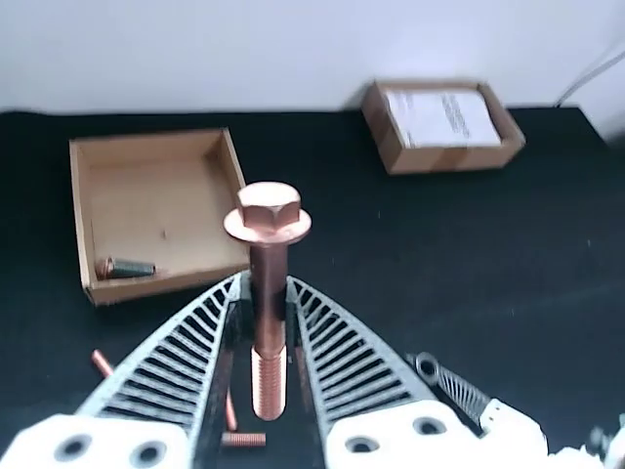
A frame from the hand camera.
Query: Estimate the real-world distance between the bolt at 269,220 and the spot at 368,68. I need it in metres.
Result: 0.449 m
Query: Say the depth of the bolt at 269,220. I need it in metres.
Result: 0.110 m
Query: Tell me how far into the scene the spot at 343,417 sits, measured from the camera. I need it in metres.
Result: 0.083 m
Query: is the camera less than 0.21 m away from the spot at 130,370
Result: Yes
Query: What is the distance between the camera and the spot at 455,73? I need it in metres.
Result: 0.553 m
